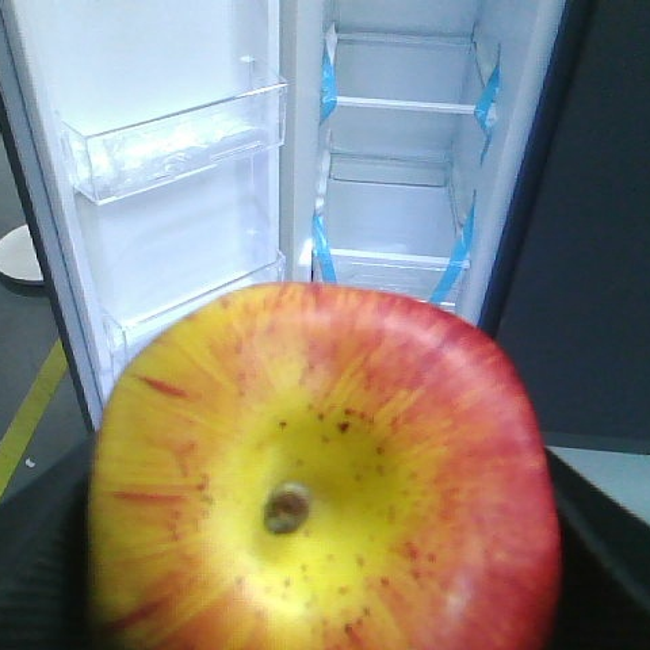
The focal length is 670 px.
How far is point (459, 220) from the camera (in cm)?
136.5
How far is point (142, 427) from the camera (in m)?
0.090
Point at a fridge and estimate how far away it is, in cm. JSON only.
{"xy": [206, 148], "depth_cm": 82.9}
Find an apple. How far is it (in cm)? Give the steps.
Position in the image: (321, 474)
Endpoints: (94, 466), (546, 466)
Size in pixels = 546 - 94 = 452 px
True size: about 6.1 cm
Depth = focal length * true size / size in pixels = 670 * 6.1 / 452 = 9.0 cm
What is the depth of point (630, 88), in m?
0.914
